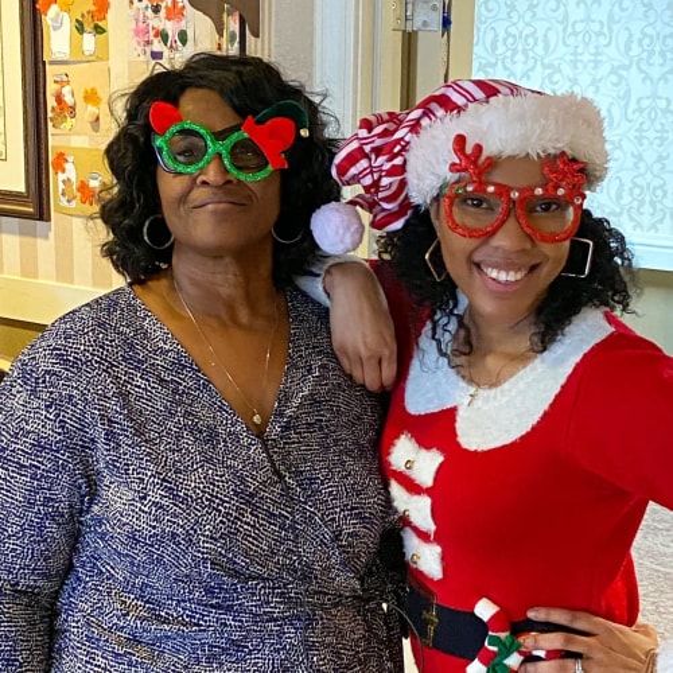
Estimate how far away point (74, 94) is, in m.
2.463
